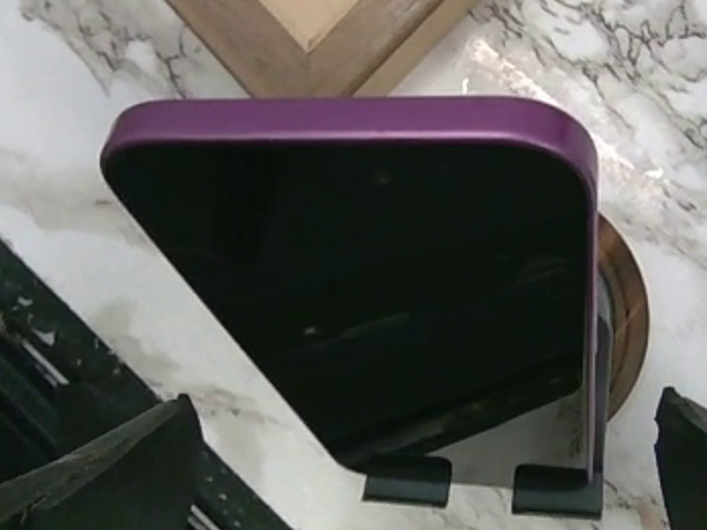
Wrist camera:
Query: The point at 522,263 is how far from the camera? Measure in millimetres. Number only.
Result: 120
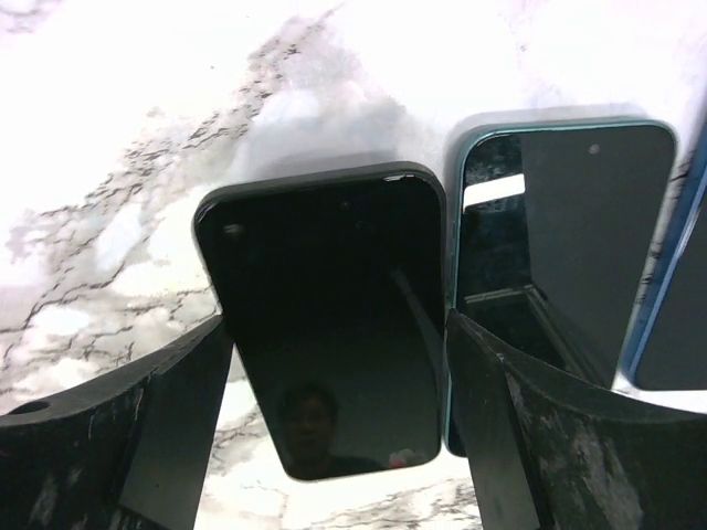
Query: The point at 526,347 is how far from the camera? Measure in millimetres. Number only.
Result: 171
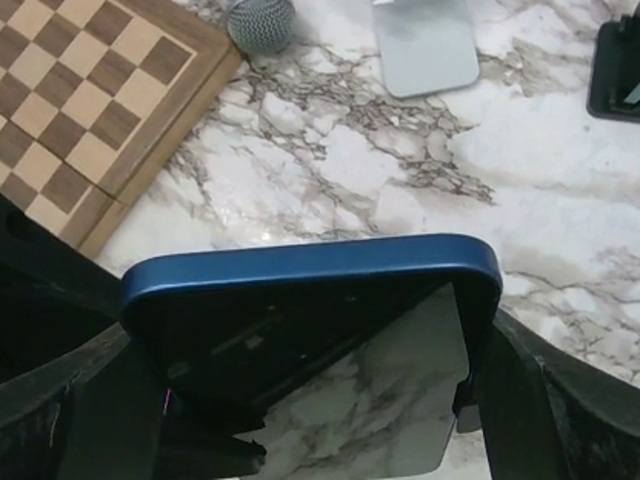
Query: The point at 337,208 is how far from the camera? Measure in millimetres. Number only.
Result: 424
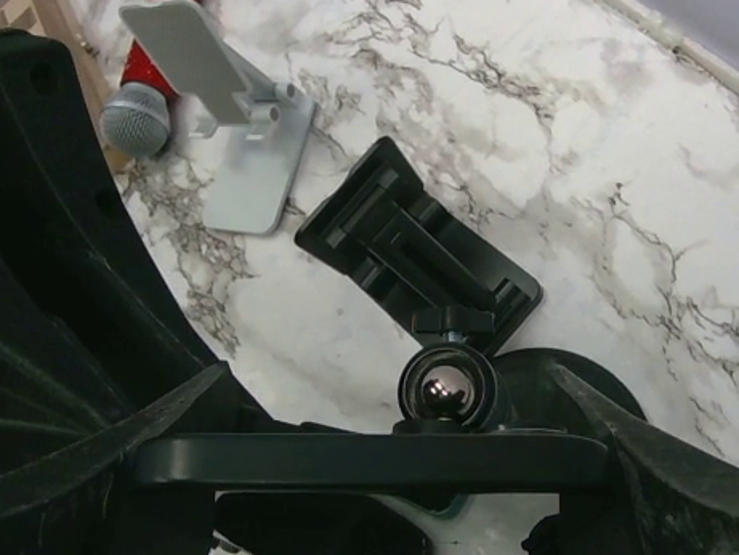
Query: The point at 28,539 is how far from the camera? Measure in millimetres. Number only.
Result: 72
